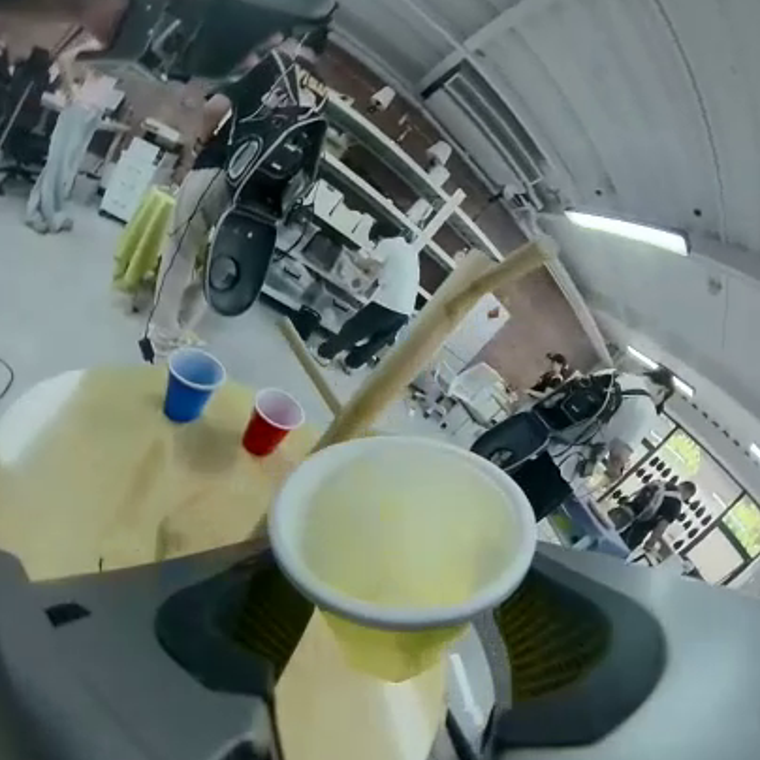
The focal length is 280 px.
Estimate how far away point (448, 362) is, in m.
3.717
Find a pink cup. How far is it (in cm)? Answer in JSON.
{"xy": [269, 422], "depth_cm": 34.6}
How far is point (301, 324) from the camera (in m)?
2.593
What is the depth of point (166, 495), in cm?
24.5
